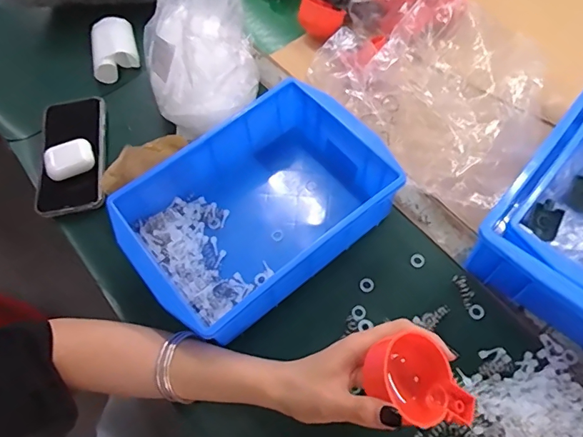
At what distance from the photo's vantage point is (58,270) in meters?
1.750

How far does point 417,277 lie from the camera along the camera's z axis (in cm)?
46.3

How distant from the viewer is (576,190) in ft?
1.541

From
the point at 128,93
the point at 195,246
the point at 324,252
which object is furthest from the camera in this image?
the point at 128,93

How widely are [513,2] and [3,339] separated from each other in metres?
0.752

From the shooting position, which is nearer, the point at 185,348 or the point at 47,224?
the point at 185,348

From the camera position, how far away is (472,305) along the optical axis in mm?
443

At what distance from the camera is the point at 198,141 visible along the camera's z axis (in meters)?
0.458

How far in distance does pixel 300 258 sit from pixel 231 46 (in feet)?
0.798

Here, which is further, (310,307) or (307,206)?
(307,206)

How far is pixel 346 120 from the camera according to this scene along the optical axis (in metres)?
0.475

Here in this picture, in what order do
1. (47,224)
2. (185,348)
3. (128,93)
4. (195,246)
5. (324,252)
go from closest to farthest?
(185,348) → (324,252) → (195,246) → (128,93) → (47,224)

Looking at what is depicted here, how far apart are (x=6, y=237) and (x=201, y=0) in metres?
1.495

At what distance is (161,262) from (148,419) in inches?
8.90

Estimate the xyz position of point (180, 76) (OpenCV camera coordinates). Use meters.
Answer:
(-0.119, -0.152, 0.494)

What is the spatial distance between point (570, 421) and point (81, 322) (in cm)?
42.9

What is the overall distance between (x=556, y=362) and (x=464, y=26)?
34.7 centimetres

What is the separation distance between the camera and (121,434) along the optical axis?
0.554 m

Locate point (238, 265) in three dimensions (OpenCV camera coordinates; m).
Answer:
(-0.054, 0.049, 0.472)

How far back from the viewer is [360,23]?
24.52 inches

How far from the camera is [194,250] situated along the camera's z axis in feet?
1.569

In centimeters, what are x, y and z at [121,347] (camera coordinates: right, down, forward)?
(-14.8, 11.2, 40.1)
